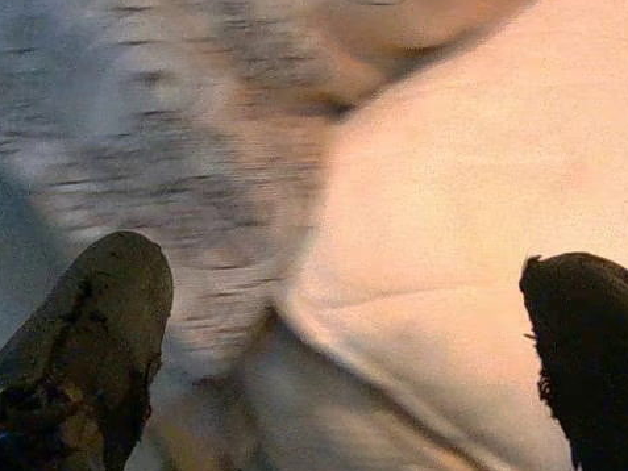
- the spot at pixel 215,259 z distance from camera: 287 millimetres
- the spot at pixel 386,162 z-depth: 390 millimetres
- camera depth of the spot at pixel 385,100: 459 millimetres
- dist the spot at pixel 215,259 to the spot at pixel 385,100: 243 millimetres
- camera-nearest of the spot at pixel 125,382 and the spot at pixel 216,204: The spot at pixel 125,382
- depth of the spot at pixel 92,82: 242 millimetres
